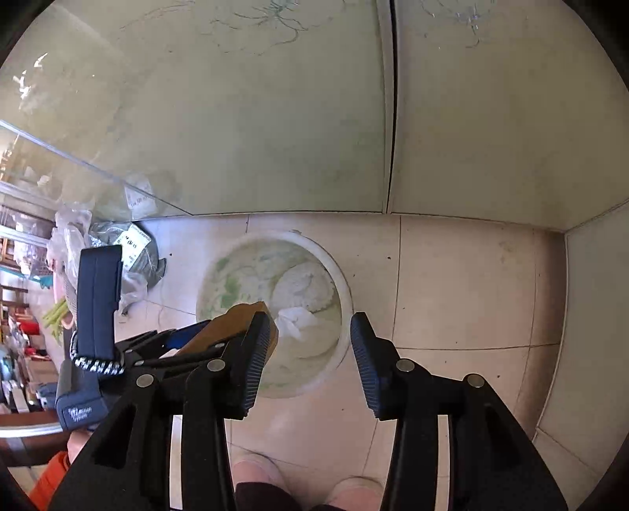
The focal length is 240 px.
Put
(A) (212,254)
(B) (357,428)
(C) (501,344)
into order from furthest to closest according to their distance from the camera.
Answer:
(A) (212,254)
(B) (357,428)
(C) (501,344)

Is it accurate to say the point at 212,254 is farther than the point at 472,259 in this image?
Yes

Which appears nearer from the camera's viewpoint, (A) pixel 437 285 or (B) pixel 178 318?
(A) pixel 437 285

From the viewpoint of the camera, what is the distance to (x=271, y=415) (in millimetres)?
374

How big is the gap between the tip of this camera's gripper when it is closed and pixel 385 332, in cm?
24.1

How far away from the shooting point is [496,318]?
11.08 inches

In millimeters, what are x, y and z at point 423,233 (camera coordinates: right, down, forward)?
(174, -40, 332)

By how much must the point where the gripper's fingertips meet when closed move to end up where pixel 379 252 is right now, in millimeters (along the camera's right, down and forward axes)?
(106, -48, 222)

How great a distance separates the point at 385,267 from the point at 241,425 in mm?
405

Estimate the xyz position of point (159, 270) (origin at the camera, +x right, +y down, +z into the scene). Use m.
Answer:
(-0.352, 0.024, 0.496)

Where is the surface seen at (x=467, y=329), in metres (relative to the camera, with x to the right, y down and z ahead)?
(0.239, 0.104, 0.294)

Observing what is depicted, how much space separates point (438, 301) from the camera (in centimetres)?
31.5

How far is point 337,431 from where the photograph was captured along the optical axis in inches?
13.37

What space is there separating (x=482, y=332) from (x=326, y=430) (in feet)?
0.995

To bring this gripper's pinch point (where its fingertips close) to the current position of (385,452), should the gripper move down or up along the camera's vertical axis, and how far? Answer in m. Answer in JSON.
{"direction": "down", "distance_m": 0.303}

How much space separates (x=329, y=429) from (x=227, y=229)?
0.408 m

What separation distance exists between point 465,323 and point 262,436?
41.7cm

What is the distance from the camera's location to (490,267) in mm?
296

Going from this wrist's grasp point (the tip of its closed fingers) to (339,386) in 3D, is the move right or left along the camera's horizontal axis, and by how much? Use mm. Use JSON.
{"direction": "right", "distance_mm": 49}

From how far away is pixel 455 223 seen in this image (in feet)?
1.041

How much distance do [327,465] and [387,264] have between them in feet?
1.302

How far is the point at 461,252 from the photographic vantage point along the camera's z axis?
1.028 feet

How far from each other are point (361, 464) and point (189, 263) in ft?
1.731

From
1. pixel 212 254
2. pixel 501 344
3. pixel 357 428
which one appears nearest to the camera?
pixel 501 344

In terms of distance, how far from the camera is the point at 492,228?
29.8cm

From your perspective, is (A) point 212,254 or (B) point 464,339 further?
(A) point 212,254

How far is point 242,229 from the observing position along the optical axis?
16.81 inches
